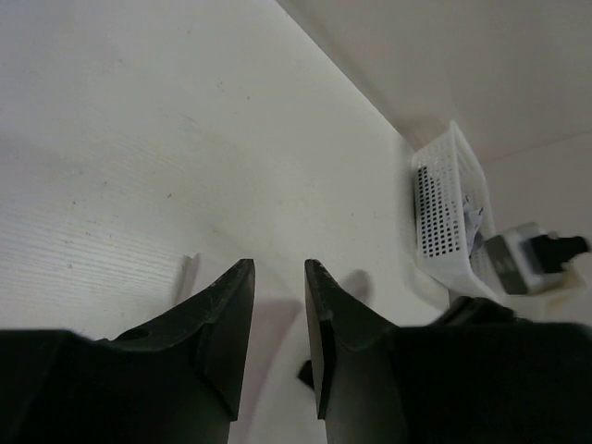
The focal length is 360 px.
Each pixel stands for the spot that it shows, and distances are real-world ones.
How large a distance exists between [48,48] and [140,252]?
16.6cm

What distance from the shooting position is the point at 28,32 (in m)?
0.257

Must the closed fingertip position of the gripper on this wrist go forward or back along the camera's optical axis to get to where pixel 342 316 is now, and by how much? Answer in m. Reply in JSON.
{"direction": "back", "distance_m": 0.064}

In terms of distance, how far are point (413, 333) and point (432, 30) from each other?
682 millimetres

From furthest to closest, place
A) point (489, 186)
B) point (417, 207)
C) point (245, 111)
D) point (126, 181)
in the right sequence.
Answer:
point (489, 186)
point (417, 207)
point (245, 111)
point (126, 181)

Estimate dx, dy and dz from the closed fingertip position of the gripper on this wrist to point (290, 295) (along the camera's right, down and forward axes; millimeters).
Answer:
(7, 61, 260)

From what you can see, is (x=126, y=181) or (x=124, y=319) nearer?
(x=124, y=319)

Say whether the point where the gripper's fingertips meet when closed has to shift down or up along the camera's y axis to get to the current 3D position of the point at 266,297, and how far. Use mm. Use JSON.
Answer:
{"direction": "down", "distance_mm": 57}

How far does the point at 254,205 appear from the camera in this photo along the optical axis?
39.6 cm

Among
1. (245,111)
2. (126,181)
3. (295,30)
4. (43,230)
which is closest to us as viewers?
(43,230)

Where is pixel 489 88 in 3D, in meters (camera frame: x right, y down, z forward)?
(0.388, -0.269, 0.691)

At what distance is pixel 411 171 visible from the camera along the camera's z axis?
788 mm

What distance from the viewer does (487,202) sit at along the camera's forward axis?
0.875m

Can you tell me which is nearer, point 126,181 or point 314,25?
point 126,181

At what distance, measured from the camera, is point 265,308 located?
37.6cm

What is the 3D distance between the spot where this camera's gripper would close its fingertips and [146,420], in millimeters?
100

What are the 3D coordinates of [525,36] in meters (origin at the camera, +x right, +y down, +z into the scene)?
(0.386, -0.311, 0.582)

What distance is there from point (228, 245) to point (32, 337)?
0.325 meters

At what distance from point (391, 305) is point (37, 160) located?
519 millimetres

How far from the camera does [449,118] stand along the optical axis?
78.3cm

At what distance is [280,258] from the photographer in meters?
0.411

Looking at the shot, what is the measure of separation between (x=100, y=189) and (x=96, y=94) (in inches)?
3.11

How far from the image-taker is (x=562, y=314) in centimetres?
71.4

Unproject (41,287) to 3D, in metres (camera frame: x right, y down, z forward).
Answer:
(-0.160, 0.039, 0.231)

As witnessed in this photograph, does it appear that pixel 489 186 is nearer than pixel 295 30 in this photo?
No

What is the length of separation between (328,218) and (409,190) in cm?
33.2

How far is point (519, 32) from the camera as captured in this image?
0.578 meters
